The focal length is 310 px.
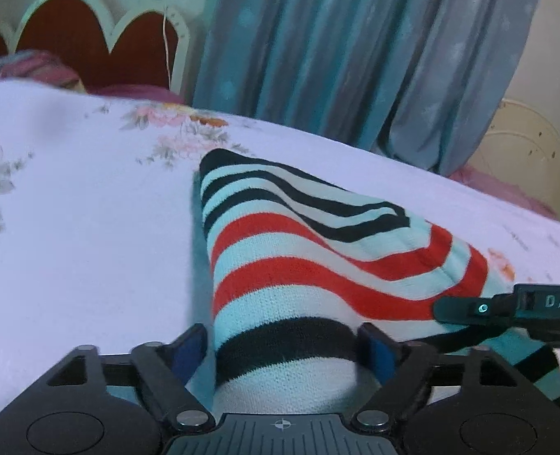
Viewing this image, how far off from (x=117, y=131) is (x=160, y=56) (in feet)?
3.747

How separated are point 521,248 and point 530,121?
1671mm

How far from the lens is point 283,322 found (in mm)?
110

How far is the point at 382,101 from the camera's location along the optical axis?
1287 mm

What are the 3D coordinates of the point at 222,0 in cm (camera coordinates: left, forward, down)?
(23.6, 101.1, -95.6)

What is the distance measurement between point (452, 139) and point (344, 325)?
60.76 inches

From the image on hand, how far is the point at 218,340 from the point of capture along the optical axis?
11.6 centimetres

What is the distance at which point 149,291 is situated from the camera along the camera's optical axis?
16.4cm

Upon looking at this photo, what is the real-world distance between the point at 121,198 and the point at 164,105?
0.215 meters

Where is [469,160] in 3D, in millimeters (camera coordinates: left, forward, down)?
(-1083, 1500, -406)

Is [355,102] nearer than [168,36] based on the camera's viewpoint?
No

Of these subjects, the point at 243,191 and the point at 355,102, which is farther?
the point at 355,102

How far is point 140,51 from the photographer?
3.640 ft

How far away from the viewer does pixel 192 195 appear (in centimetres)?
24.4

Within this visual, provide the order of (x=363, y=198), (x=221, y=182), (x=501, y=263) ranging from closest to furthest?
(x=221, y=182)
(x=363, y=198)
(x=501, y=263)

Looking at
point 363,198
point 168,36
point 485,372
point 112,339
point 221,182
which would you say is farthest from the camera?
point 168,36

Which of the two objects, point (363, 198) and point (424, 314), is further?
point (363, 198)

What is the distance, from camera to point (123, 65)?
44.34 inches

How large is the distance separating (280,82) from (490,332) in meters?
1.316

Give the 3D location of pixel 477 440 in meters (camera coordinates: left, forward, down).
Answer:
(-0.041, 0.042, 0.043)

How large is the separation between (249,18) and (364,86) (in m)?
0.602

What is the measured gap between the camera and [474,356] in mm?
78

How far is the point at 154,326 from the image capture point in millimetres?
149
